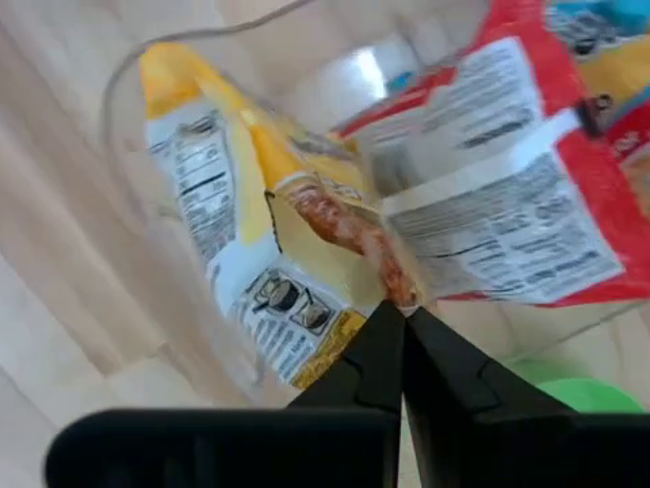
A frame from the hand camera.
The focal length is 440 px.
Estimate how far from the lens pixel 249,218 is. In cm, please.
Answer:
11.3 cm
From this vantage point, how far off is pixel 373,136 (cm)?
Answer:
19.3 cm
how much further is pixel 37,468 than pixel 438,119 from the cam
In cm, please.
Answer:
13.3 cm
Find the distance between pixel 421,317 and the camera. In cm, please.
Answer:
9.3 cm
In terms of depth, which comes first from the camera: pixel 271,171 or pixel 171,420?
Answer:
pixel 171,420
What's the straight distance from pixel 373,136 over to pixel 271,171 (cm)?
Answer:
9.5 cm
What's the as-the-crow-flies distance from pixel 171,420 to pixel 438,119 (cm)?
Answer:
14.2 cm
